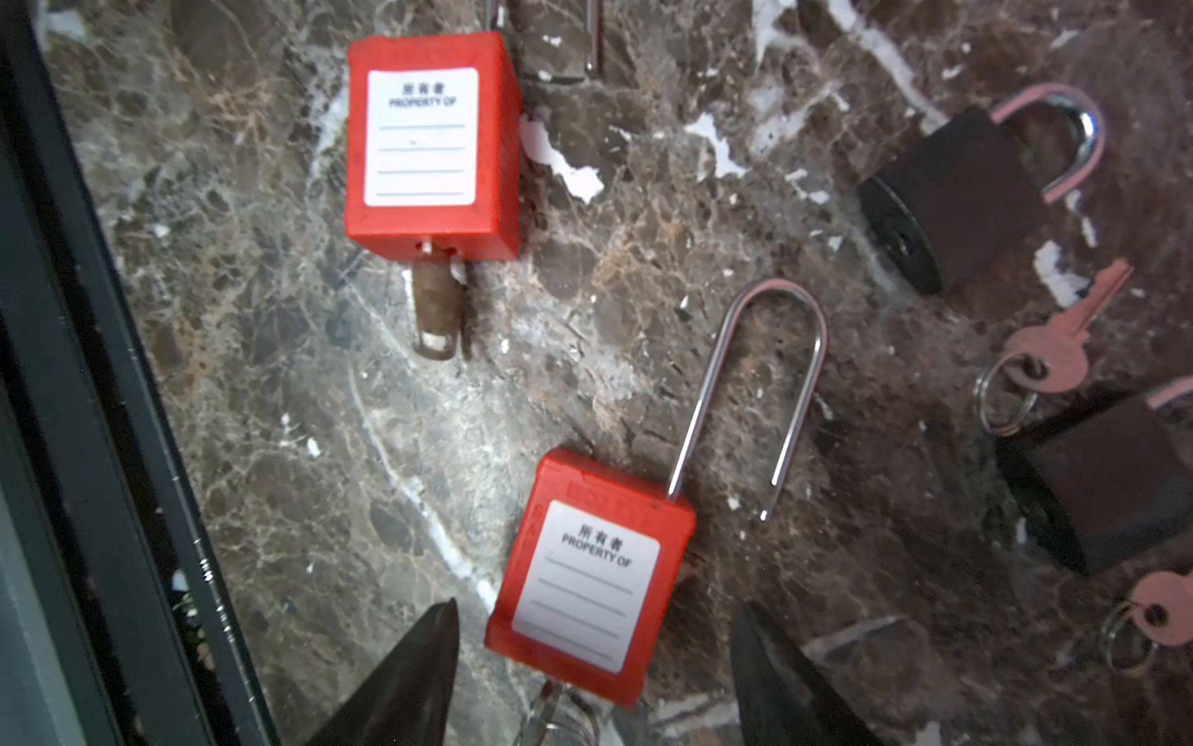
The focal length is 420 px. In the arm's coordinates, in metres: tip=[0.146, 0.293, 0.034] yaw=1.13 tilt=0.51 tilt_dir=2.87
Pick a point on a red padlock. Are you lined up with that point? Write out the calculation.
Red padlock: at (588, 581)
Where the gripper would land: (588, 617)
Error right in the image ≈ 0.001 m
Error up in the image ≈ 0.008 m
Image right, in the arm's axes = (cos(yaw), sin(yaw)) = (cos(1.13), sin(1.13)) = (0.427, 0.904)
Image up, in the arm's axes = (-sin(yaw), cos(yaw)) = (-0.904, 0.427)
Move = error right · image right + error up · image up = 0.001 · (0.427, 0.904) + 0.008 · (-0.904, 0.427) = (-0.007, 0.004) m
New position = tip + move = (0.146, 0.293) + (-0.007, 0.004) = (0.139, 0.297) m
Length of the move = √((-0.007)² + 0.004²) = 0.008 m
Lined up (within 0.02 m)? 0.008 < 0.02, so yes
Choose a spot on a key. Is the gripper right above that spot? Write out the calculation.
Key: at (549, 709)
Where the gripper would land: (588, 617)
Error right in the image ≈ -0.012 m
Error up in the image ≈ -0.035 m
Image right, in the arm's axes = (cos(yaw), sin(yaw)) = (cos(1.13), sin(1.13)) = (0.427, 0.904)
Image up, in the arm's axes = (-sin(yaw), cos(yaw)) = (-0.904, 0.427)
Move = error right · image right + error up · image up = -0.012 · (0.427, 0.904) + (-0.035) · (-0.904, 0.427) = (0.027, -0.026) m
New position = tip + move = (0.146, 0.293) + (0.027, -0.026) = (0.173, 0.267) m
Length of the move = √(0.027² + (-0.026)²) = 0.037 m
Lined up (within 0.02 m)? 0.037 ≥ 0.02, so no
